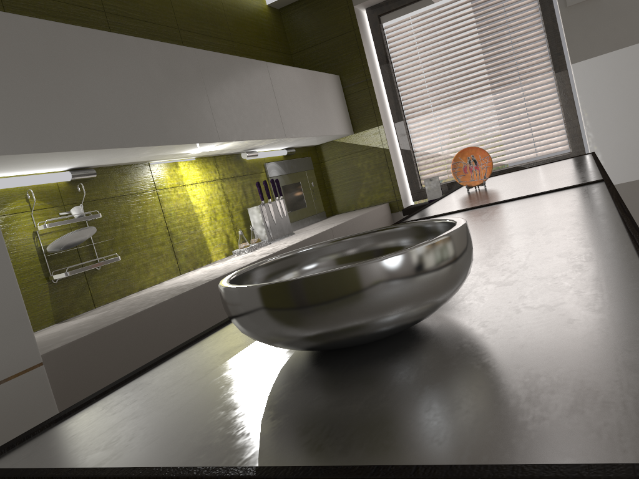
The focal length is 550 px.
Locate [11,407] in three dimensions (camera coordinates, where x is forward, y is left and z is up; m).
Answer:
(1.31, 0.73, -0.40)

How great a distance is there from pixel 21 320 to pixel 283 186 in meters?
2.37

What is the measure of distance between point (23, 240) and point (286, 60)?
2.61 m

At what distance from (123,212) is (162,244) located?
9.7 inches

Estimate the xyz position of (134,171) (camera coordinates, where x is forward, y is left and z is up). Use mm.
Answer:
(2471, 826, 302)

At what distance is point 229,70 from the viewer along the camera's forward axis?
8.88 ft

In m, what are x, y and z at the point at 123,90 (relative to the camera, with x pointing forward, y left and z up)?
(2.03, 0.72, 0.55)

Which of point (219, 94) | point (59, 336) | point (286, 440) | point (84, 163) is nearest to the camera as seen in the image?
point (286, 440)

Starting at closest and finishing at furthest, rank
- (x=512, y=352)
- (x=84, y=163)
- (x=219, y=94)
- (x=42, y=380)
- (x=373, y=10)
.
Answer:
(x=512, y=352), (x=42, y=380), (x=84, y=163), (x=219, y=94), (x=373, y=10)

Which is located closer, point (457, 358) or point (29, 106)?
point (457, 358)

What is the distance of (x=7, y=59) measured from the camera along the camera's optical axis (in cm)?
163

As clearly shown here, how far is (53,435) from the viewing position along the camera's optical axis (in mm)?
600

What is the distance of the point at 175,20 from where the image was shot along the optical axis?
9.69ft

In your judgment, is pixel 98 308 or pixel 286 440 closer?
pixel 286 440

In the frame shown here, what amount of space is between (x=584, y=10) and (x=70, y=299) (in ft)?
10.3

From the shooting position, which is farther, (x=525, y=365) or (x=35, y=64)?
(x=35, y=64)

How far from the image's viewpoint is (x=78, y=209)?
2.09 m

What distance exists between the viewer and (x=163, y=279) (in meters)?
2.50

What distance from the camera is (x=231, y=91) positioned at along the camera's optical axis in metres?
2.68

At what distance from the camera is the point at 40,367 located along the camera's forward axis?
1.40 metres

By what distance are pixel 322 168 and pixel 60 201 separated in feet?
7.77

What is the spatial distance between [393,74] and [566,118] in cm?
122

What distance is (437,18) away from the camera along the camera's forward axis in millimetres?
3843
